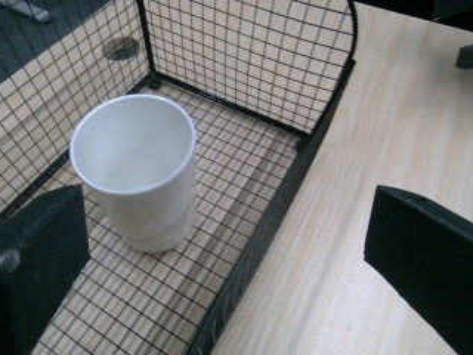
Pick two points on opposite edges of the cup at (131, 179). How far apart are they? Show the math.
Actual size ≈ 10.8 cm
Edge pixels: (130, 245), (133, 95)
Size in the image = √((133 − 130)² + (245 − 95)²) = 150 px
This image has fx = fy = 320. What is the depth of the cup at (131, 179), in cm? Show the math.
Distance from the camera = focal length × actual size ÷ size in the image = 320 × 10.8 ÷ 150 = 23.0 cm
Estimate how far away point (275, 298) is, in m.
0.238
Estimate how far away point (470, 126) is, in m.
0.325
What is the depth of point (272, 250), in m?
0.258
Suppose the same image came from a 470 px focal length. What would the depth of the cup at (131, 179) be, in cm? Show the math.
Distance from the camera = focal length × actual size ÷ size in the image = 470 × 10.8 ÷ 150 = 33.8 cm
